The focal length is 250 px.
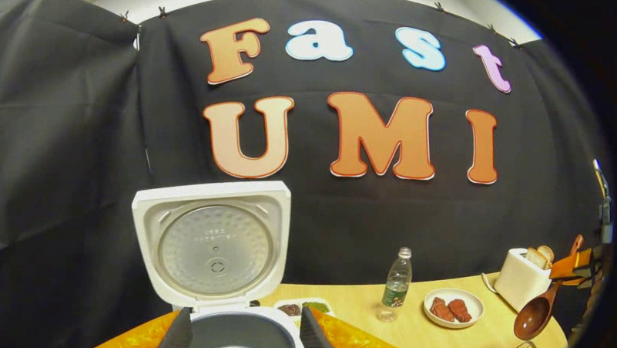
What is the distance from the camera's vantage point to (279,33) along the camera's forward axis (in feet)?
2.689

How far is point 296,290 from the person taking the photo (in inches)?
28.67

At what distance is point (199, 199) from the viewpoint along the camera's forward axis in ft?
1.089

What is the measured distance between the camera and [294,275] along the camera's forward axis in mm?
857

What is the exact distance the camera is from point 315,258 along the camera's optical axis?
2.761ft

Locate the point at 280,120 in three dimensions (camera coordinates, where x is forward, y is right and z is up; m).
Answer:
(0.840, -0.088, 0.211)

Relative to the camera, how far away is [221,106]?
880 millimetres

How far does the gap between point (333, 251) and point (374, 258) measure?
6.08 inches

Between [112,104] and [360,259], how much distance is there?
114.3 cm

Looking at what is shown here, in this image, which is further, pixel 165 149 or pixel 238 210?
pixel 165 149

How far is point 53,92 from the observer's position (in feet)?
1.339

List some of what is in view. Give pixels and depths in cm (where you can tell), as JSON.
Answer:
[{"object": "wooden spoon", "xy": [532, 315]}, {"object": "toaster", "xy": [522, 280]}, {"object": "small seasoning tray", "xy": [305, 307]}, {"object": "wooden table", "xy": [422, 336], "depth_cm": 45.5}, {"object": "water bottle", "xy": [397, 283]}]

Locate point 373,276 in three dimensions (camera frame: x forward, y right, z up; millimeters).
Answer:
(804, 254, -400)

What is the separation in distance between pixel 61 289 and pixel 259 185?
0.681 m

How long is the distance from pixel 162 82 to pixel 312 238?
987mm

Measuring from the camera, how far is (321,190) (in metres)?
0.831

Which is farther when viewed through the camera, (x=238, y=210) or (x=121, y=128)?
(x=121, y=128)

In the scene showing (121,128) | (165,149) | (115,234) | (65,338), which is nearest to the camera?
(65,338)
